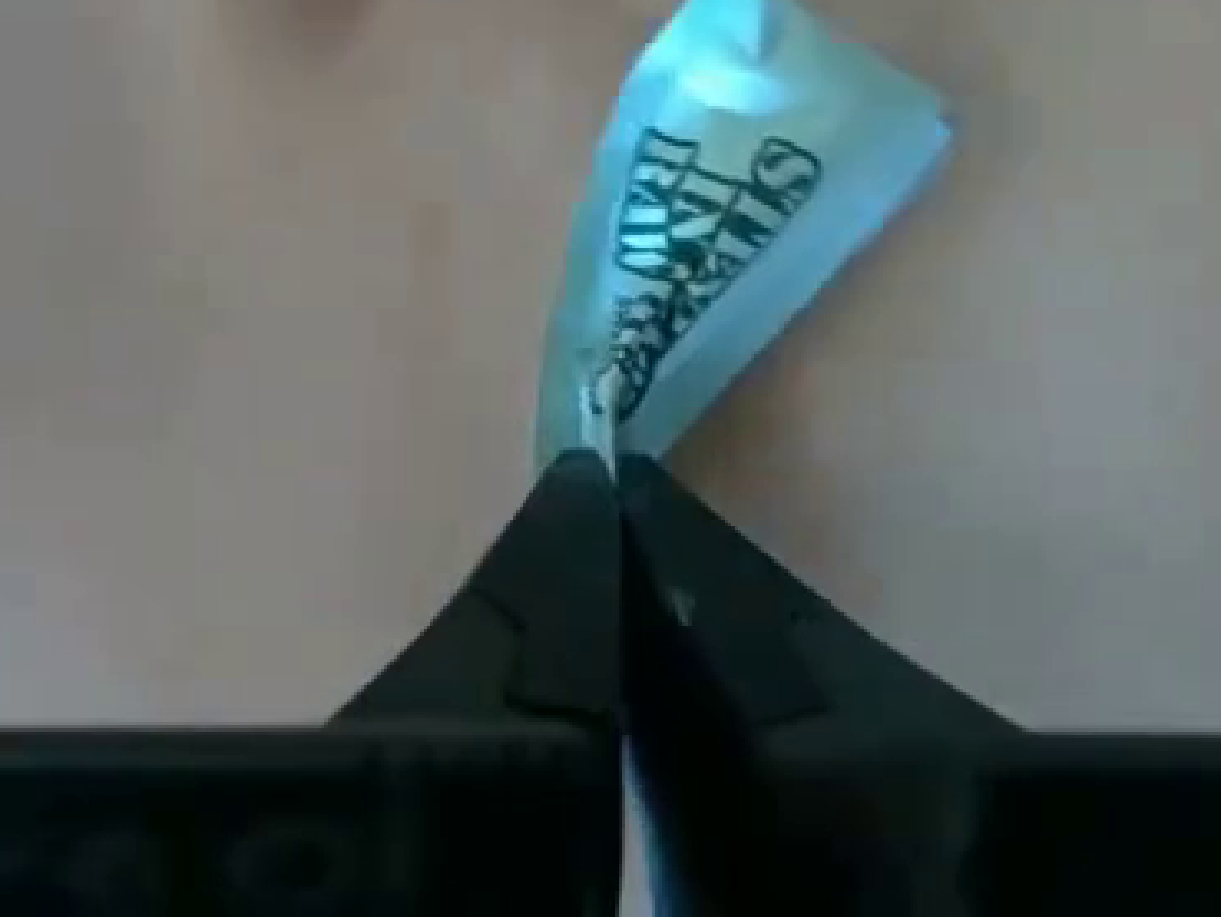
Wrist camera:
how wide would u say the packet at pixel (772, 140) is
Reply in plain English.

I'd say 2.4 centimeters.

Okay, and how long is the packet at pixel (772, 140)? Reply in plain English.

Roughly 4.7 centimeters at its longest.

